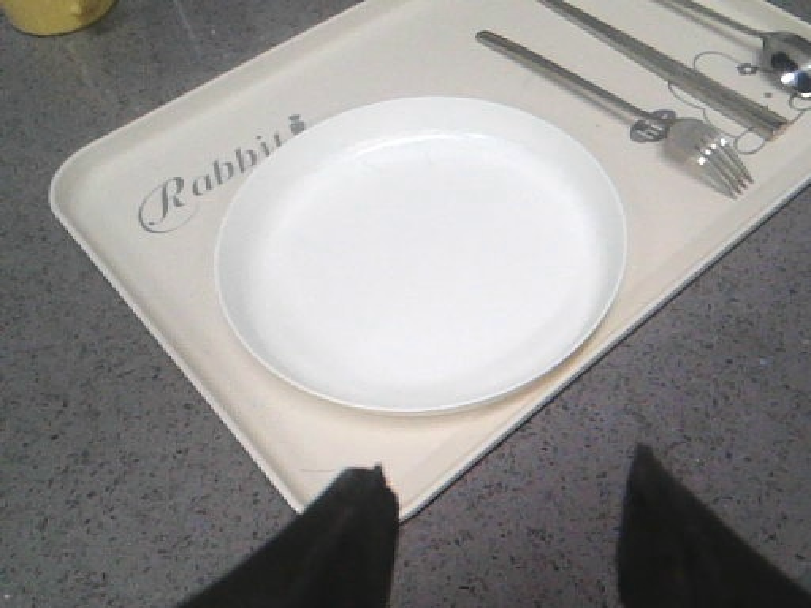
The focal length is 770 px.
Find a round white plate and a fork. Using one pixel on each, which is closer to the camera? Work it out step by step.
Round white plate: at (423, 252), depth ≈ 36.6 cm
Fork: at (694, 141), depth ≈ 40.4 cm
Depths: 36.6 < 40.4
Answer: round white plate
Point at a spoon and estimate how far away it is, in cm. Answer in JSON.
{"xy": [800, 67], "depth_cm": 42.5}
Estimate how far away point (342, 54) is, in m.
0.455
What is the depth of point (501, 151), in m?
0.396
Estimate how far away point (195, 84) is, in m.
0.447
